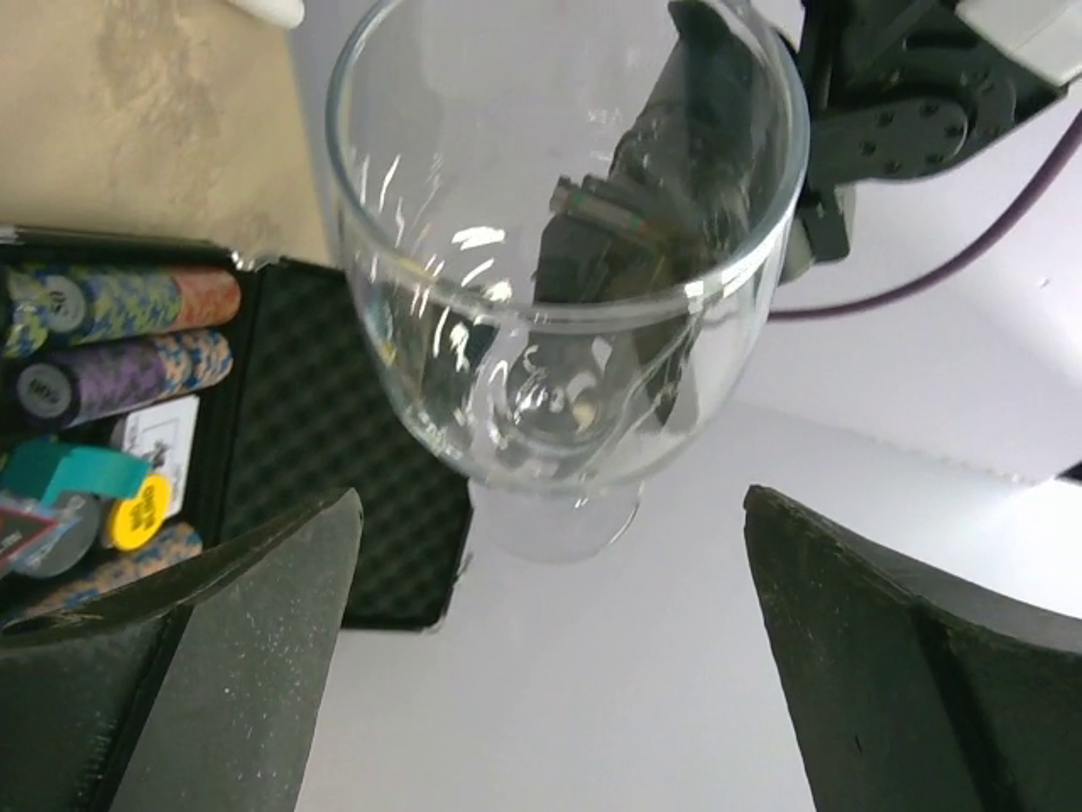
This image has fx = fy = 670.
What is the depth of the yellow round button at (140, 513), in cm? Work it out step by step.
Actual size ≈ 5.1 cm
Endpoints: (111, 543), (169, 484)
Apparent size = √((169 - 111)² + (543 - 484)²) = 83 px
Distance = focal length × actual size / apparent size = 670 × 5.1 / 83 = 41.2 cm
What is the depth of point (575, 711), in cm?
64.3
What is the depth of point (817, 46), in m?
0.24
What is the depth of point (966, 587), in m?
0.09
